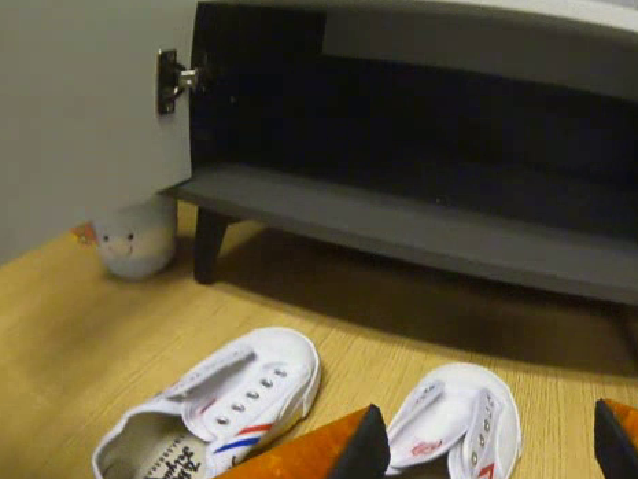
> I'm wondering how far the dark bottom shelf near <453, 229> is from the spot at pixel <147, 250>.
around 326 millimetres
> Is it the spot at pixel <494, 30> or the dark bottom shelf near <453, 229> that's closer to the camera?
the dark bottom shelf near <453, 229>
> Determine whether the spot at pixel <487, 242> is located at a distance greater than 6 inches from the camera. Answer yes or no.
yes
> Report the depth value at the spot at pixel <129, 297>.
around 455 millimetres
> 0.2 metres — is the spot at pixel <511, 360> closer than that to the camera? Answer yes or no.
no
